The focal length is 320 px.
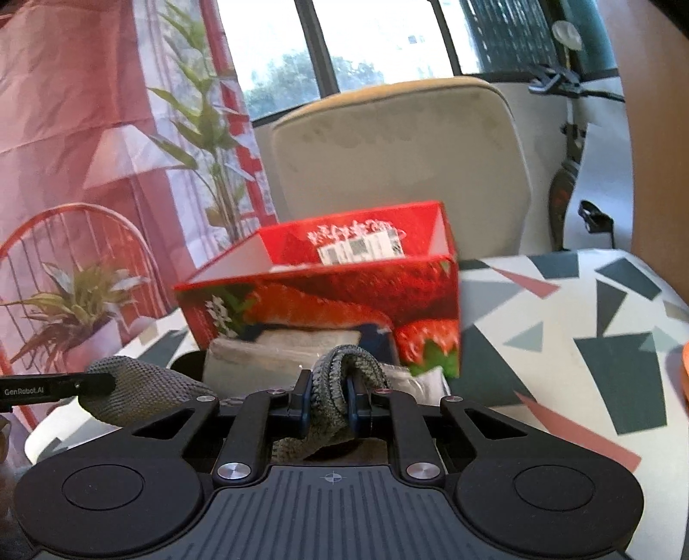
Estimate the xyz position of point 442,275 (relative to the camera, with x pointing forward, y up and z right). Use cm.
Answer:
(25.0, 2.1, 9.3)

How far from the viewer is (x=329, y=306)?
0.969 feet

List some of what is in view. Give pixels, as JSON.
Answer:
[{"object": "clear-wrapped soft pack", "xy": [275, 349]}]

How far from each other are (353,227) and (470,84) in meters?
0.291

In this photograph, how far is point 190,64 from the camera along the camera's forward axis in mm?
663

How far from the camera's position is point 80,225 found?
468 millimetres

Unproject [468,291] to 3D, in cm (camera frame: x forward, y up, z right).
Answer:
(44.5, 1.5, 20.6)

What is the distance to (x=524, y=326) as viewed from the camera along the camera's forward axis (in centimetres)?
33.4

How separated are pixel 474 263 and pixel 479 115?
10.12 inches

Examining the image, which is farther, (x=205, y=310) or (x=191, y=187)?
(x=191, y=187)

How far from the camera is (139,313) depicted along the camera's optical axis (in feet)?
1.999

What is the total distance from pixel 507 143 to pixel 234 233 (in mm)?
729

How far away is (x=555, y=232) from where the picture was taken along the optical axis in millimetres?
1312

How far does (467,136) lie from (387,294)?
324mm

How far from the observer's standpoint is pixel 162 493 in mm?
46

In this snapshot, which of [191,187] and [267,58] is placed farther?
[267,58]

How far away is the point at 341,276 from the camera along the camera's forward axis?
27.7 centimetres

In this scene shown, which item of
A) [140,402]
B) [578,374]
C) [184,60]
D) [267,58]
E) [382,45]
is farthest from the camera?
[267,58]
